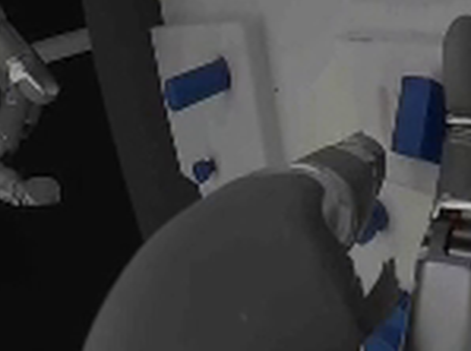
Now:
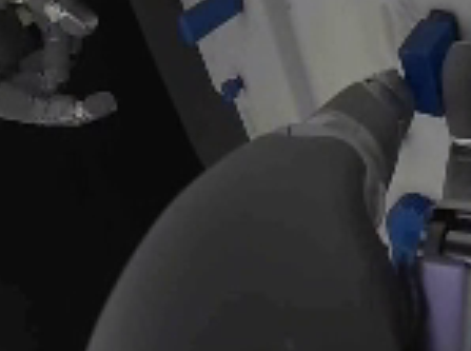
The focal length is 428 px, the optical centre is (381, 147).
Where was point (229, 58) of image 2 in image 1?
[204, 138]
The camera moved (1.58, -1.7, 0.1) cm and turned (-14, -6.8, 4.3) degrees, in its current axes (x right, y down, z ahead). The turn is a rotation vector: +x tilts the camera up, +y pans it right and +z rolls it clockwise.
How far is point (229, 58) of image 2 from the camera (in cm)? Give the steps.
Match in image 1: (204, 138)
Lens distortion: too large to triangulate
Depth ≈ 29.4 cm
